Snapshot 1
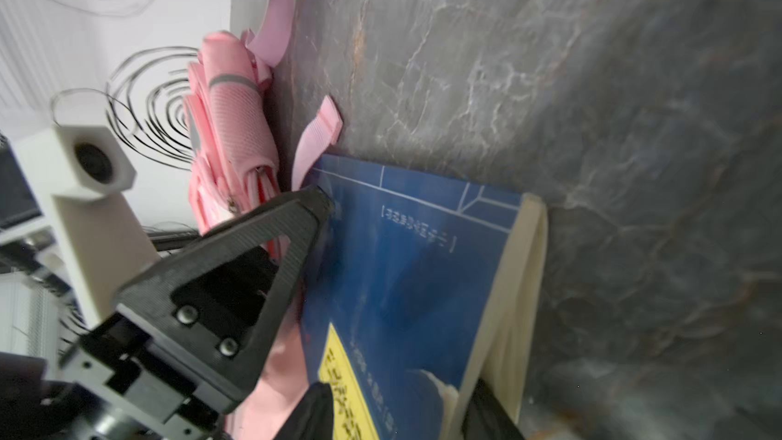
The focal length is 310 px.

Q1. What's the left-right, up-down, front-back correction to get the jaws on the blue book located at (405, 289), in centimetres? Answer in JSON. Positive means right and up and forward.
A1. {"right_cm": 0.5, "up_cm": 1.9, "forward_cm": 2.3}

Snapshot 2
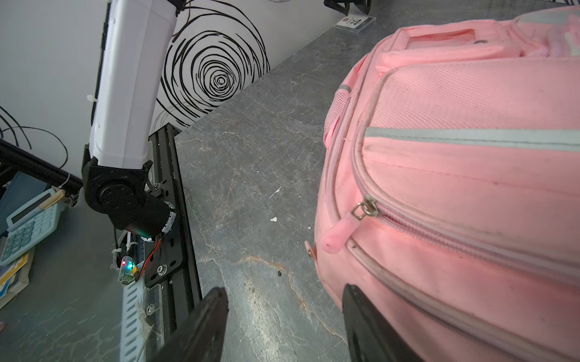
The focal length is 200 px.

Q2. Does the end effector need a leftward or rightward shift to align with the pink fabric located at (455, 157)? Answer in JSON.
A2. {"value": "right"}

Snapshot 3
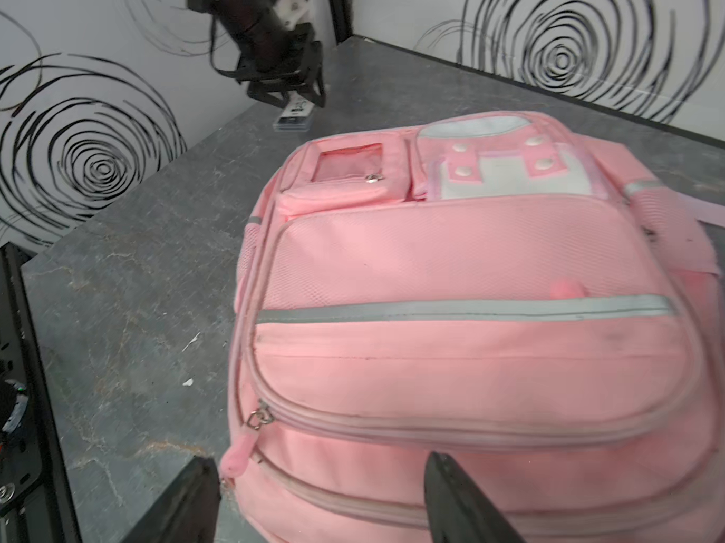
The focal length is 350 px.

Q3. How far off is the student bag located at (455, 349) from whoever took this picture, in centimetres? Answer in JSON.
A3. {"value_cm": 17.5}

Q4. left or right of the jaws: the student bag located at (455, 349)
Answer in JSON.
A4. {"value": "right"}

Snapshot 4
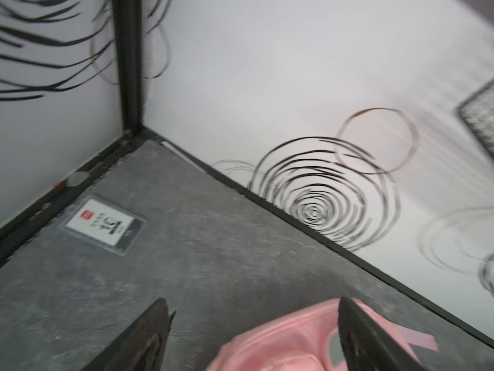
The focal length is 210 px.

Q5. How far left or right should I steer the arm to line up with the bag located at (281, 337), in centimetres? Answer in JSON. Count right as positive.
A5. {"right_cm": 3.6}

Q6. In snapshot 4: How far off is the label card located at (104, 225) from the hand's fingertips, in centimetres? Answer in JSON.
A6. {"value_cm": 29.6}

